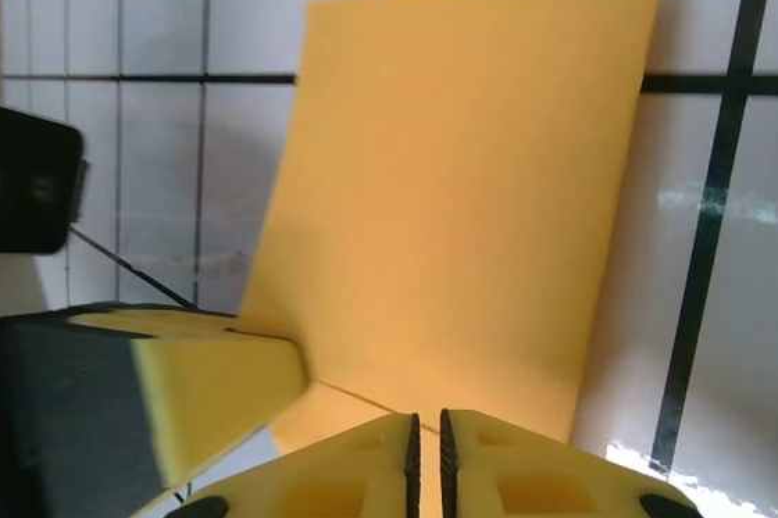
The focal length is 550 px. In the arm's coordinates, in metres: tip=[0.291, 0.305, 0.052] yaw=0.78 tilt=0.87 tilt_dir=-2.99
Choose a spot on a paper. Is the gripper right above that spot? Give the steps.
Paper: at (461, 204)
Spot straight below the gripper: (536, 398)
Error right in the picture ≈ -0.016 m
Error up in the picture ≈ 0.042 m
Picture right, in the arm's axes = (cos(yaw), sin(yaw)) = (cos(0.78), sin(0.78)) = (0.711, 0.703)
Picture up, in the arm's axes = (-sin(yaw), cos(yaw)) = (-0.703, 0.711)
Move = error right · picture right + error up · picture up = -0.016 · (0.711, 0.703) + 0.042 · (-0.703, 0.711) = (-0.041, 0.019) m
Goal = tip + move = (0.291, 0.305) + (-0.041, 0.019) = (0.250, 0.324) m
Length of the move = √((-0.041)² + 0.019²) = 0.045 m
Lined up (within 0.02 m)? 0.045 ≥ 0.02, so no
